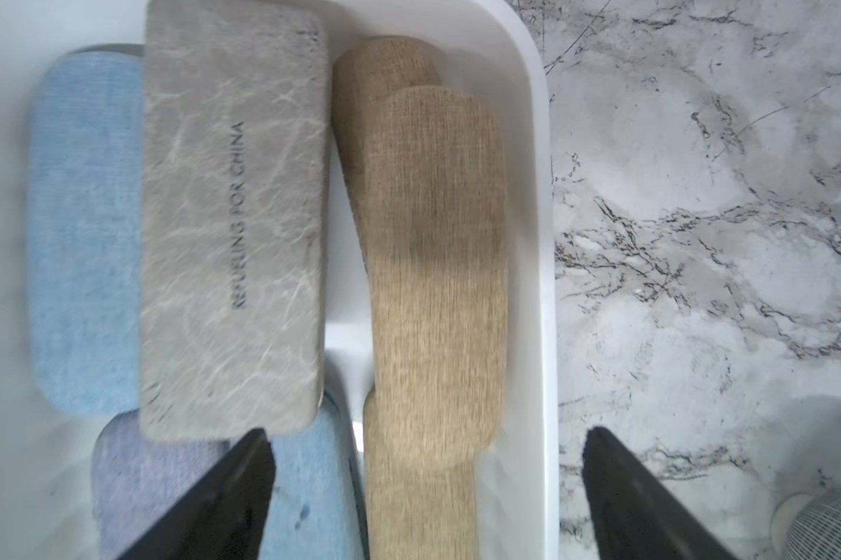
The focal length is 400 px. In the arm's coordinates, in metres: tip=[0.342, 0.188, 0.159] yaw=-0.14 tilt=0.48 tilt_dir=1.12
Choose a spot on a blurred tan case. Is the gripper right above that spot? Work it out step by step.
Blurred tan case: at (435, 267)
Where the gripper would land: (407, 362)
Gap right in the image ≈ 0.011 m
Gap up in the image ≈ 0.038 m
Image right, in the arm's axes = (cos(yaw), sin(yaw)) = (cos(-0.14), sin(-0.14)) = (0.990, -0.140)
Image up, in the arm's axes = (-sin(yaw), cos(yaw)) = (0.140, 0.990)
Move = gap right · image right + gap up · image up = 0.011 · (0.990, -0.140) + 0.038 · (0.140, 0.990) = (0.016, 0.036) m
Target = tip + move = (0.342, 0.188) + (0.016, 0.036) = (0.358, 0.224) m
Length of the move = √(0.016² + 0.036²) = 0.039 m
Lined up (within 0.02 m)? 0.039 ≥ 0.02, so no
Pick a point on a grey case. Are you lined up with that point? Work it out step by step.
Grey case: at (232, 212)
Where the gripper would land: (407, 362)
Gap right in the image ≈ -0.067 m
Gap up in the image ≈ 0.057 m
Image right, in the arm's axes = (cos(yaw), sin(yaw)) = (cos(-0.14), sin(-0.14)) = (0.990, -0.140)
Image up, in the arm's axes = (-sin(yaw), cos(yaw)) = (0.140, 0.990)
Move = gap right · image right + gap up · image up = -0.067 · (0.990, -0.140) + 0.057 · (0.140, 0.990) = (-0.058, 0.066) m
Target = tip + move = (0.342, 0.188) + (-0.058, 0.066) = (0.284, 0.254) m
Length of the move = √((-0.058)² + 0.066²) = 0.088 m
Lined up (within 0.02 m)? 0.088 ≥ 0.02, so no
